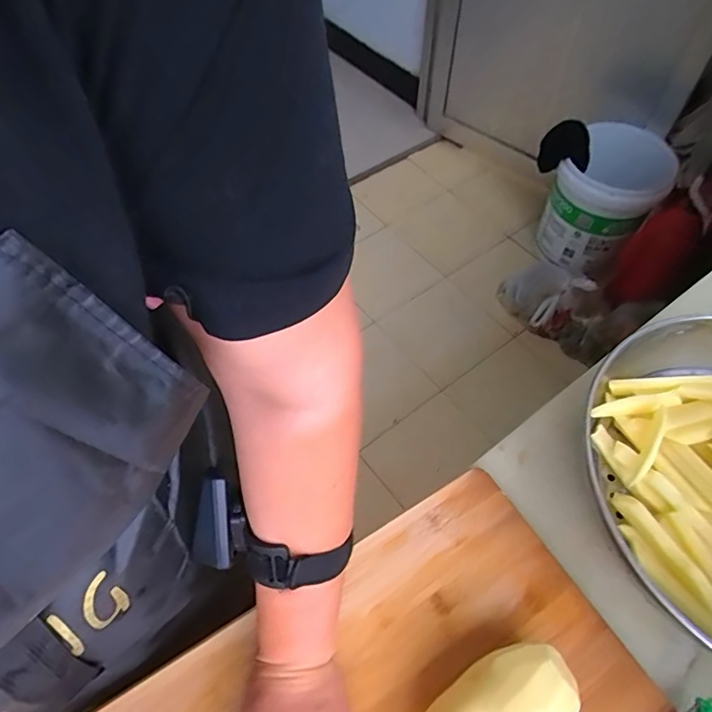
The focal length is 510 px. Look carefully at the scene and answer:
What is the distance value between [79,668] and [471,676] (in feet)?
0.793

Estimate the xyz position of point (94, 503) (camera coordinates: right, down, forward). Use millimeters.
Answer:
(-83, 47, 163)

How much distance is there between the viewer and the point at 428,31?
1677 mm

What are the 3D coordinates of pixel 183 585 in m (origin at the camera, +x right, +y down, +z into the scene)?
(-0.129, 0.172, 0.383)

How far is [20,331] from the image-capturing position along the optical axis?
12.5 cm

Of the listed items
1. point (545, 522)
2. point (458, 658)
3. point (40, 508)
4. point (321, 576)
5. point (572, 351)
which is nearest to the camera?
point (40, 508)

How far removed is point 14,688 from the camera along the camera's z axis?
26.0 cm

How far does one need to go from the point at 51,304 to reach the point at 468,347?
1433mm

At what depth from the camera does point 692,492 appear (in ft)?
1.420

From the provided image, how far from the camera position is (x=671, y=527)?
0.427m

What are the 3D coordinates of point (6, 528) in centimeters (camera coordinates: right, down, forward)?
(-9.5, 4.7, 14.0)

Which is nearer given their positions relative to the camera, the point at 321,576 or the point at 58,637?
the point at 58,637

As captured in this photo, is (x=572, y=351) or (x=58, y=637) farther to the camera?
(x=572, y=351)

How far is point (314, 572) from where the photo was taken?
0.318m

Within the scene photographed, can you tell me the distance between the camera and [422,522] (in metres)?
0.443

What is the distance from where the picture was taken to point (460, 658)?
0.389m

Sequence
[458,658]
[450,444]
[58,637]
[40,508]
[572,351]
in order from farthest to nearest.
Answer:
[572,351] → [450,444] → [458,658] → [58,637] → [40,508]

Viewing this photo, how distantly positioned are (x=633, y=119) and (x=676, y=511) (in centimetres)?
137.2

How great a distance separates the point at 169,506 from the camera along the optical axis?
1.073ft

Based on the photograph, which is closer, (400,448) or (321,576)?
(321,576)

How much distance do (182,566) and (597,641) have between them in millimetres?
321

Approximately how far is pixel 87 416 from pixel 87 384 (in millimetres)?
11

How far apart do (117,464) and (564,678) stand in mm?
335
